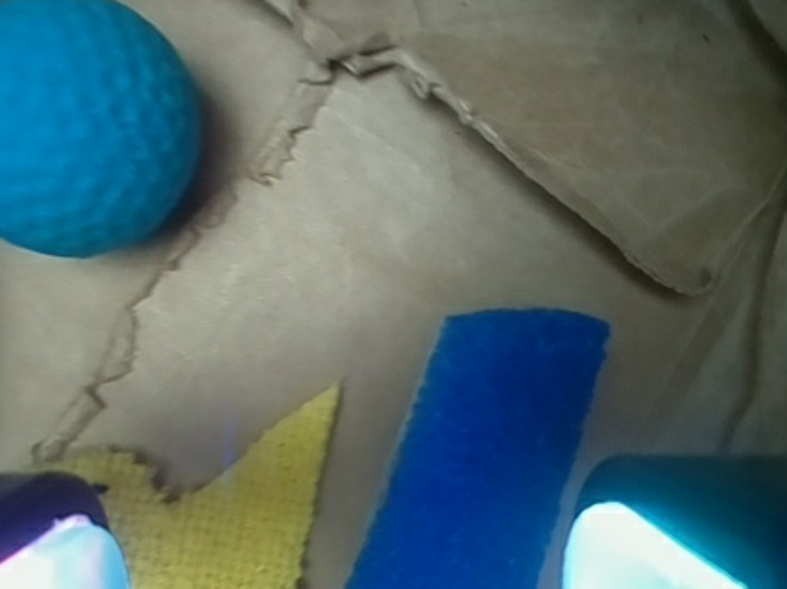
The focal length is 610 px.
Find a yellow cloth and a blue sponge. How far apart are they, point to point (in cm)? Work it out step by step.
Yellow cloth: at (224, 571), depth ≈ 10.5 cm
Blue sponge: at (466, 506), depth ≈ 9.2 cm
Difference across the image ≈ 4.2 cm
Depth difference = 10.5 − 9.2 = 1.3 cm
Total distance = √(difference across the image² + depth difference²) = √(4.2² + 1.3²) = 4.4 cm
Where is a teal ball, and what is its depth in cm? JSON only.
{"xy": [58, 122], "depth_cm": 7.9}
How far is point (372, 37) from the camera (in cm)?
11.0
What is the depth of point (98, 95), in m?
0.08
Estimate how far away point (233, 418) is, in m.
0.11
